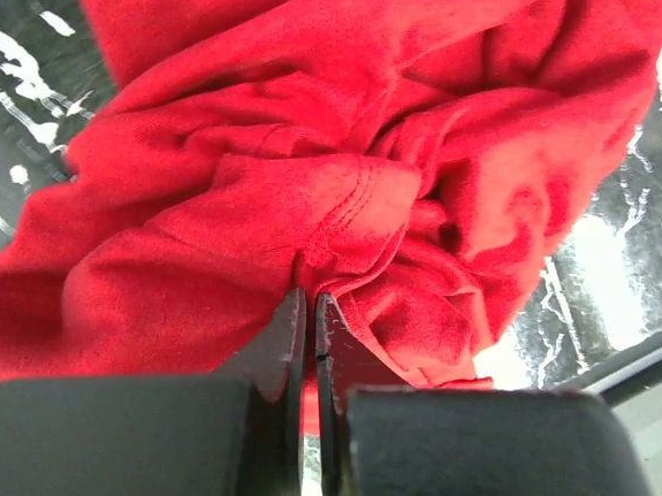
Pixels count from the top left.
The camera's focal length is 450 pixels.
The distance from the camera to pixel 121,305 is 12.0 centimeters.
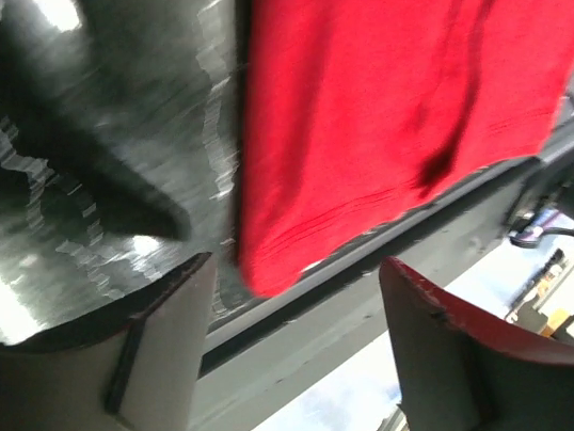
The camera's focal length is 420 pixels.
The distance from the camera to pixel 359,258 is 26.4 centimeters.
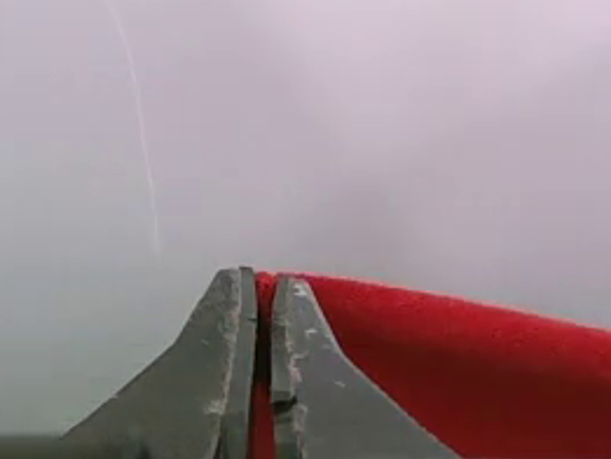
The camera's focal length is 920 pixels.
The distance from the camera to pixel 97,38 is 67.4 centimeters.
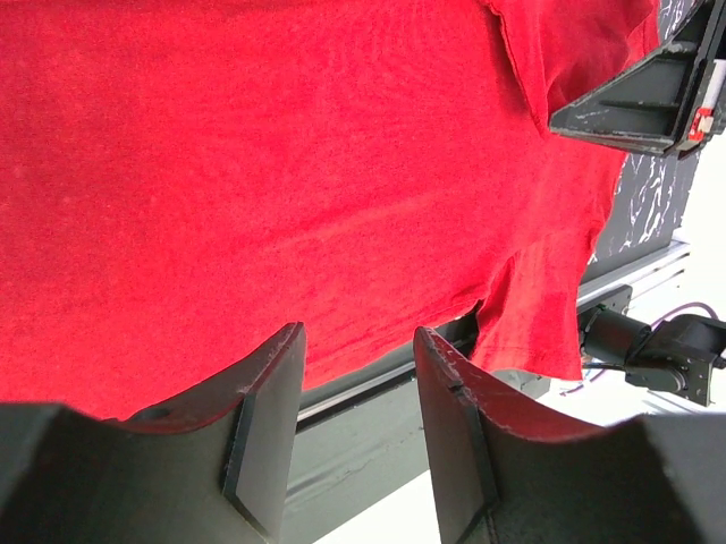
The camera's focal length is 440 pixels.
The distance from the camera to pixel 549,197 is 42.2 centimeters.
